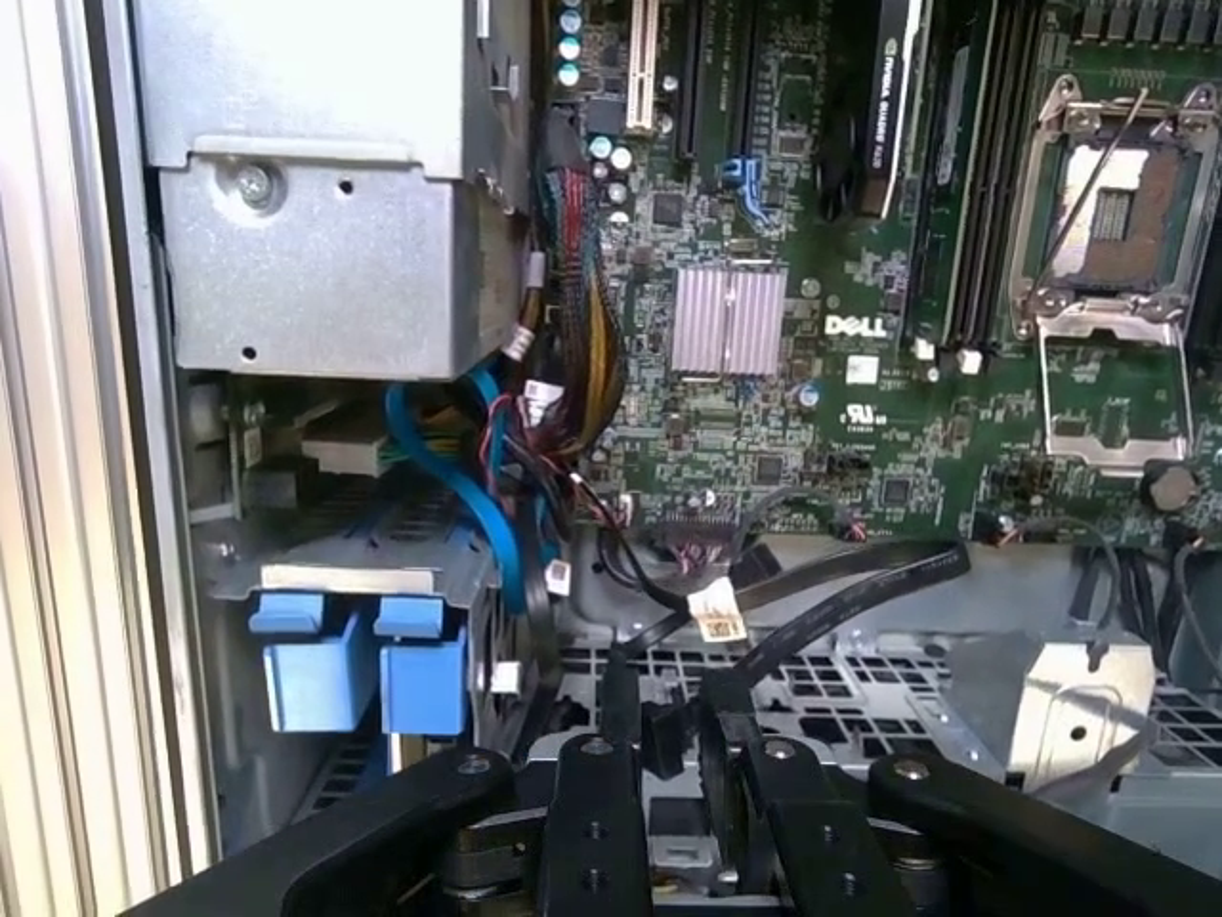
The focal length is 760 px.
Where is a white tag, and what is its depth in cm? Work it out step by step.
Pixel: (715, 606)
Endpoints: (707, 587), (724, 640)
Size in the image = √((724 - 707)² + (640 - 587)²) = 56 px
True size ≈ 1.6 cm
Distance = focal length × true size / size in the image = 760 × 1.6 / 56 = 21.7 cm
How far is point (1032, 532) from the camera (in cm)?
33.7
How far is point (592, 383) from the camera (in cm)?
24.4
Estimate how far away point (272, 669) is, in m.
0.20
